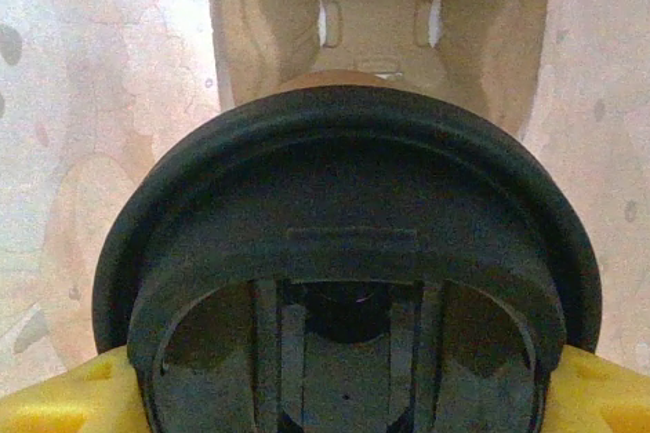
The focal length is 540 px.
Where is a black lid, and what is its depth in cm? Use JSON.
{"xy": [348, 280], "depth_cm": 6.6}
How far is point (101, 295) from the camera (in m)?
0.09
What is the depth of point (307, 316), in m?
0.07
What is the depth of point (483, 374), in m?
0.07
